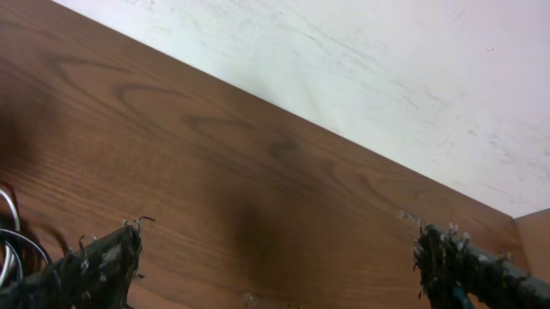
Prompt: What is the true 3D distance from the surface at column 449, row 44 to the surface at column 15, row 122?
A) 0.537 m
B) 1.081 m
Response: A

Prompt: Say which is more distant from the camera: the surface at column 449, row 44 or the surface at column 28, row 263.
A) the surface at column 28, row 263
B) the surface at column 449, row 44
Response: B

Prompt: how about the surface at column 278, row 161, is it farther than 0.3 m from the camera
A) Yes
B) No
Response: A

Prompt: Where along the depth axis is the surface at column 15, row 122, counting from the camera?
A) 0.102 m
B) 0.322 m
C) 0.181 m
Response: B

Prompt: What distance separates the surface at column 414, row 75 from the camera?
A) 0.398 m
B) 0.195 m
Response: A

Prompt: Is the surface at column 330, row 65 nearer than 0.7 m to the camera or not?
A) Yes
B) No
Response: A

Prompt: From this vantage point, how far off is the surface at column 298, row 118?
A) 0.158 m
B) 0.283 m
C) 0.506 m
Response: C

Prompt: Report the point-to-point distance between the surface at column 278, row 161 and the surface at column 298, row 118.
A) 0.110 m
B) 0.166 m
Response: A

